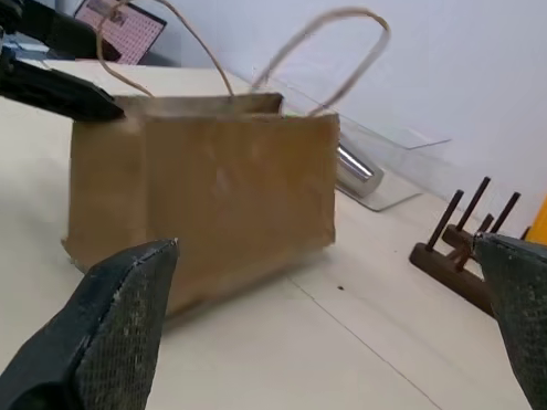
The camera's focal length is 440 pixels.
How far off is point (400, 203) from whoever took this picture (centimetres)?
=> 58
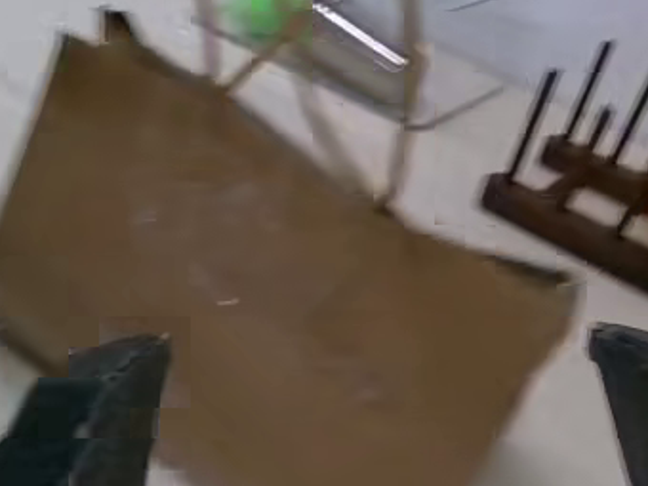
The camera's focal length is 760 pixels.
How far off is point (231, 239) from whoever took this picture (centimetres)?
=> 23
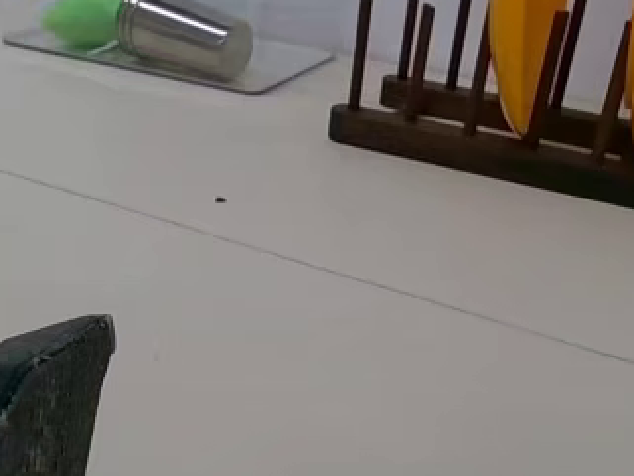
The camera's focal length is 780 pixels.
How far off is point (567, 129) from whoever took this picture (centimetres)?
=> 46
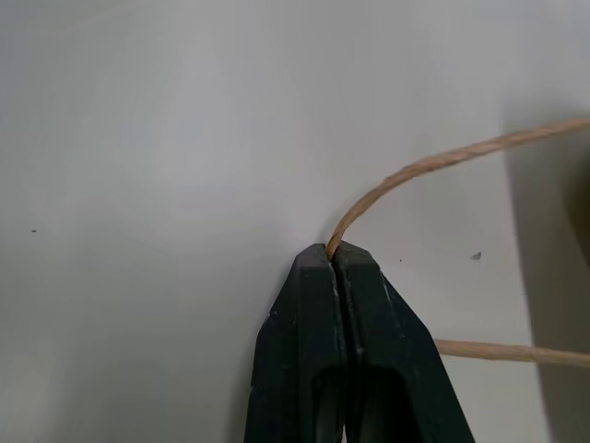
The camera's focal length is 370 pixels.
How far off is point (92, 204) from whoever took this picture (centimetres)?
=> 9
